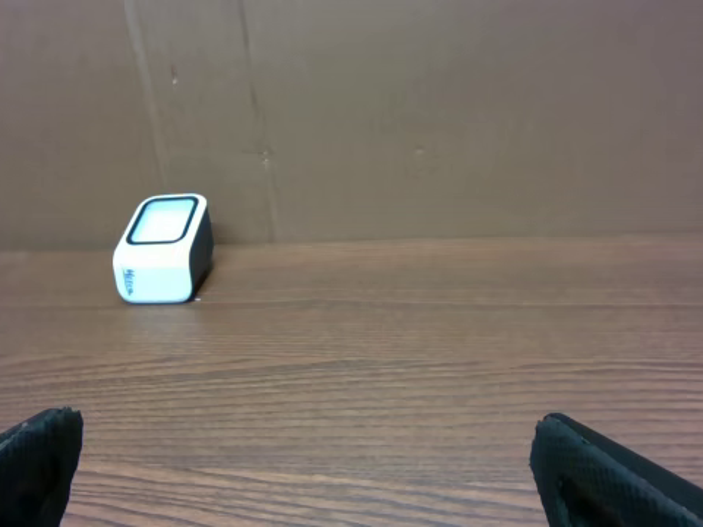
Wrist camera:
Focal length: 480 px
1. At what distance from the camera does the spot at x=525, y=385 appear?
That's 371 mm.
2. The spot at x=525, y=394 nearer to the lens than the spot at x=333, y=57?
yes
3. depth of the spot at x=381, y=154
It's about 583 mm away.
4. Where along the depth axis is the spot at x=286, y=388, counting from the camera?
Roughly 379 mm from the viewpoint.
